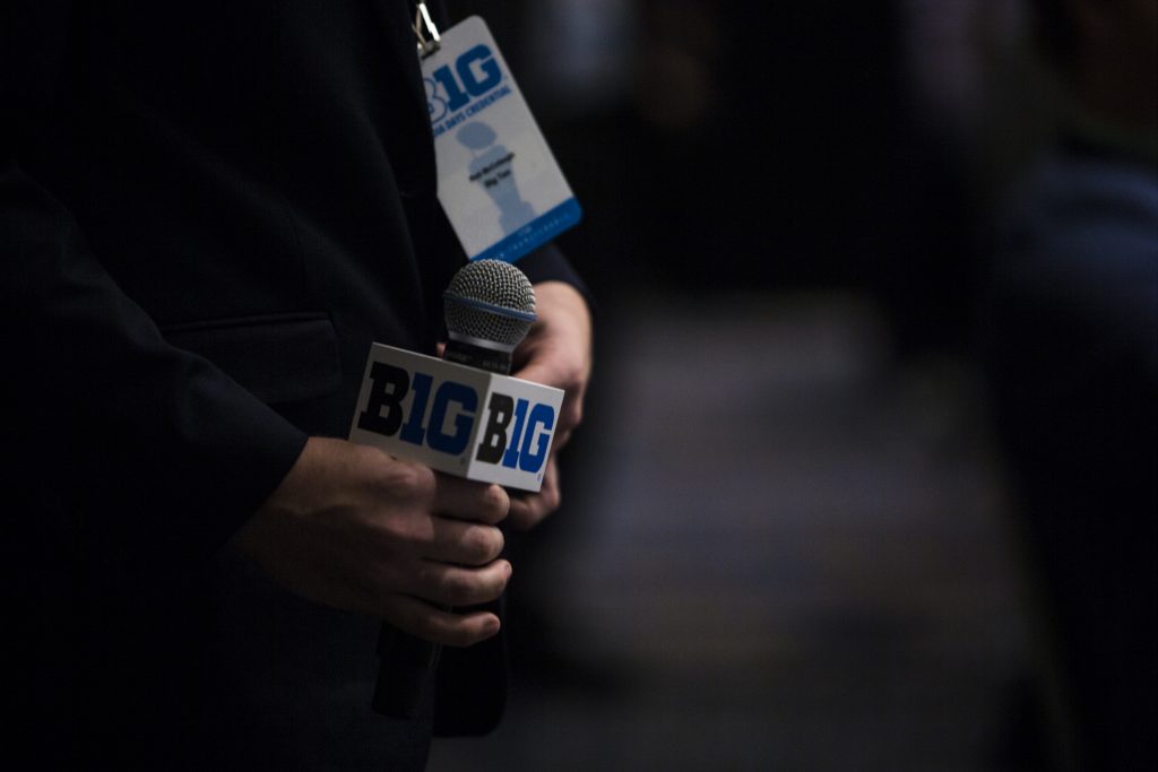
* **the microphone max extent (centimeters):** 22.7
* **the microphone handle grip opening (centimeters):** 3.2
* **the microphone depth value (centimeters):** 106.8
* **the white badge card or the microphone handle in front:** microphone handle
